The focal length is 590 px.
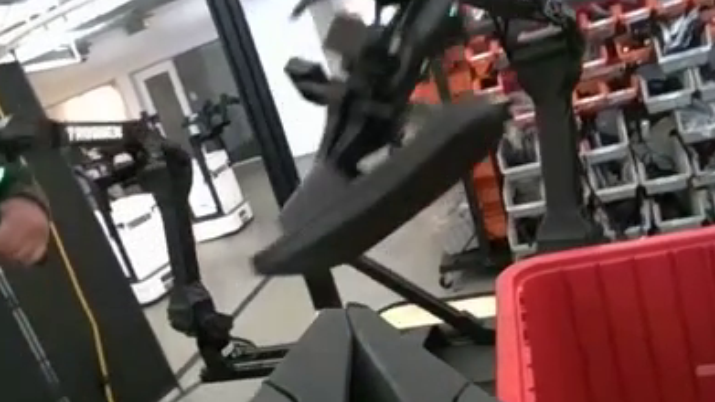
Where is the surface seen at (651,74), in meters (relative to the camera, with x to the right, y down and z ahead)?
(1.023, -0.442, 2.236)

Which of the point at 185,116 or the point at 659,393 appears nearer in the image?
the point at 659,393

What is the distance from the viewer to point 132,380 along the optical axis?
8.834ft

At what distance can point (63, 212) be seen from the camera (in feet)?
8.439

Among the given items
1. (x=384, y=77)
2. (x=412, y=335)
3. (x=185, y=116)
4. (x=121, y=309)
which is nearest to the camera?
(x=384, y=77)

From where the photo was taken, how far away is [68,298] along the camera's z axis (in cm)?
250.6

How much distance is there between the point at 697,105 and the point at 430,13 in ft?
6.557

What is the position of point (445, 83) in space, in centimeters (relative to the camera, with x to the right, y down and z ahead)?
(38.2, -52.5, 275.3)

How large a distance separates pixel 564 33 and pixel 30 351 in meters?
2.382

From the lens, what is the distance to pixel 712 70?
85.59 inches

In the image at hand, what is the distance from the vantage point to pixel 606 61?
2294mm

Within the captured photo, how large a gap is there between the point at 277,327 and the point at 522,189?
58.91 inches

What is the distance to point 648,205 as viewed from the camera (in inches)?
92.62

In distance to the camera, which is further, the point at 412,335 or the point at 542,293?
the point at 412,335

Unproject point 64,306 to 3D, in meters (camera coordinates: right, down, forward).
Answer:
(-1.308, 0.469, 2.482)

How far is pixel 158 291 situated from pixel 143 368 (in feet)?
5.031

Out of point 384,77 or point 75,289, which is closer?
point 384,77

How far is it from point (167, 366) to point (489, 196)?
5.953ft

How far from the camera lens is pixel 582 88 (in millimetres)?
2338

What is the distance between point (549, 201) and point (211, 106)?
4.657 metres

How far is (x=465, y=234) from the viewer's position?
3191 millimetres

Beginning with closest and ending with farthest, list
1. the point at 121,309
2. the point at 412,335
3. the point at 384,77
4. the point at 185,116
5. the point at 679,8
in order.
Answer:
1. the point at 384,77
2. the point at 412,335
3. the point at 679,8
4. the point at 121,309
5. the point at 185,116

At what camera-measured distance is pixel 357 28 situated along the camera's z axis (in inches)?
19.86
